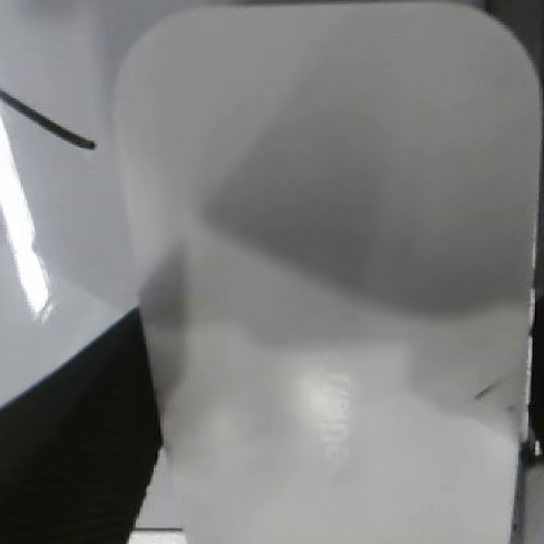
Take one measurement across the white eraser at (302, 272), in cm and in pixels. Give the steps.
True size: about 6.1 cm
Edge pixels: (138, 272), (531, 272)
Apparent size = 531 - 138 = 393 px
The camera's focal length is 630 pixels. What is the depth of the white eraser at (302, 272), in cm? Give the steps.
Depth = focal length * true size / apparent size = 630 * 6.1 / 393 = 9.8 cm
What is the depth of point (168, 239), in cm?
9.8
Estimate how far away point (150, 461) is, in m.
0.11
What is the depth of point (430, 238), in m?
0.10
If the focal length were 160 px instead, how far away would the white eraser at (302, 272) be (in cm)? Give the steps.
Depth = focal length * true size / apparent size = 160 * 6.1 / 393 = 2.5 cm
